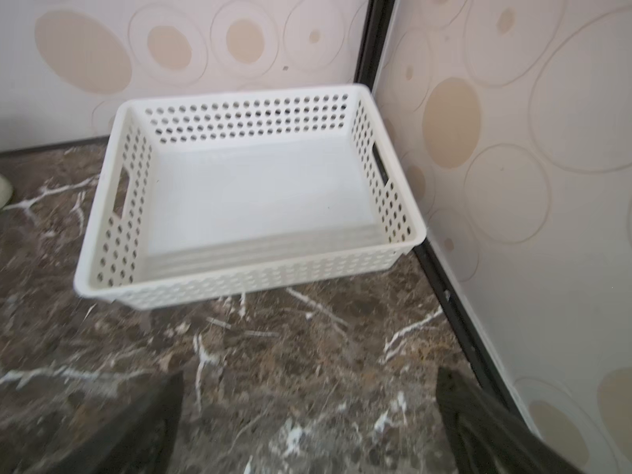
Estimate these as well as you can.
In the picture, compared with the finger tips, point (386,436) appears lower.
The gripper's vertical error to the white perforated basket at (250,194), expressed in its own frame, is 0.035 metres down.
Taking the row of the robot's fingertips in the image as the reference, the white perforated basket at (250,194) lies above it.
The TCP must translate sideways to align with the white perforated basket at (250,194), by 0.091 metres left.
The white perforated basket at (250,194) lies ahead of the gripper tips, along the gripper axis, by 0.306 metres.
